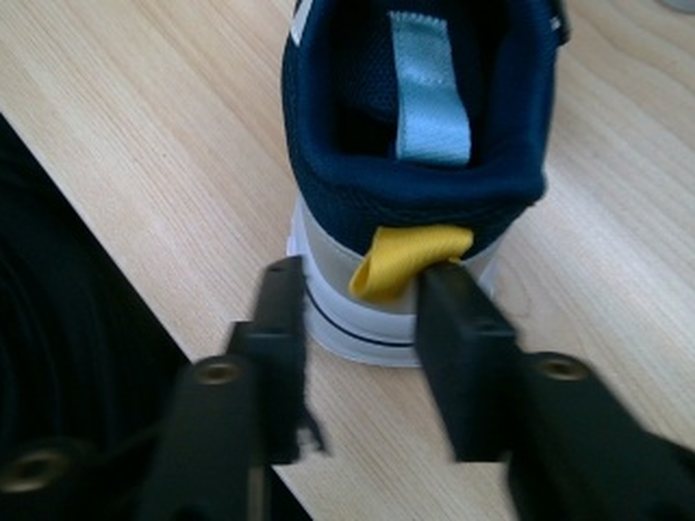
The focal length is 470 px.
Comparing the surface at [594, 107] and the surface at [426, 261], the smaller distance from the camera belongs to the surface at [426, 261].
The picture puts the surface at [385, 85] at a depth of eleven centimetres.
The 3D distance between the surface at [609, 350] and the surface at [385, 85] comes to fourteen centimetres.
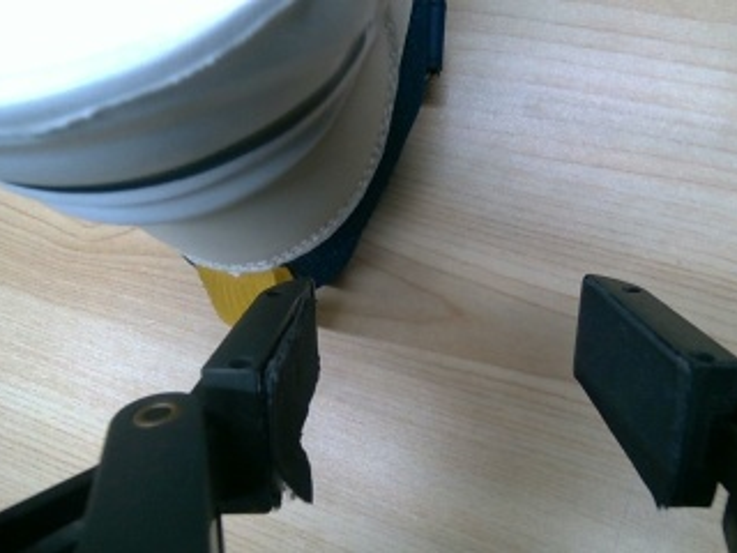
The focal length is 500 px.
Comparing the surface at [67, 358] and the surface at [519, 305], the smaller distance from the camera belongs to the surface at [519, 305].
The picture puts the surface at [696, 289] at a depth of fourteen centimetres.
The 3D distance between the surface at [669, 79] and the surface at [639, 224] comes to five centimetres.
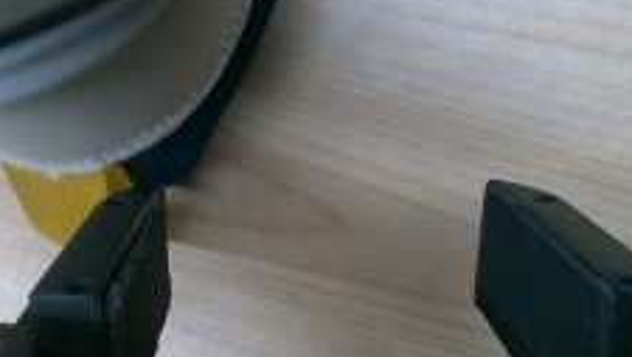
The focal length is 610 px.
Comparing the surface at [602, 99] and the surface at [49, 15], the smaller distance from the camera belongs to the surface at [49, 15].
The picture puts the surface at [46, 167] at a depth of eight centimetres.
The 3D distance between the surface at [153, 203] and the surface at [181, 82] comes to two centimetres.
